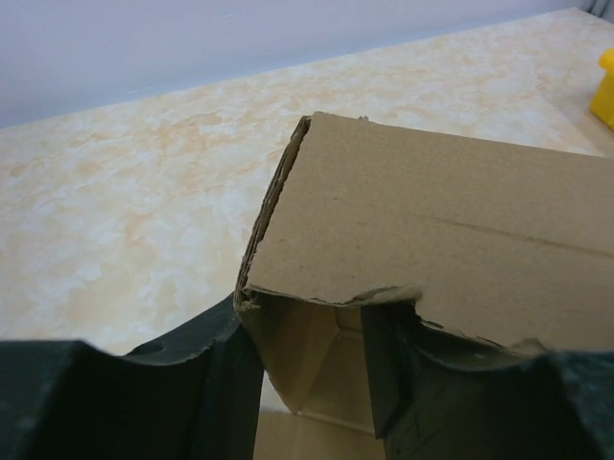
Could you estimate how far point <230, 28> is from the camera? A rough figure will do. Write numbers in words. forty-six centimetres
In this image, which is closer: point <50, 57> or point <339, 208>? point <339, 208>
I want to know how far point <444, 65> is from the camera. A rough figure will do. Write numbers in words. fifty centimetres
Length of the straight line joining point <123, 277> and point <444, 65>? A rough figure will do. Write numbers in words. forty-seven centimetres
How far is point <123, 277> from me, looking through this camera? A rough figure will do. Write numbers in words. twenty-nine centimetres
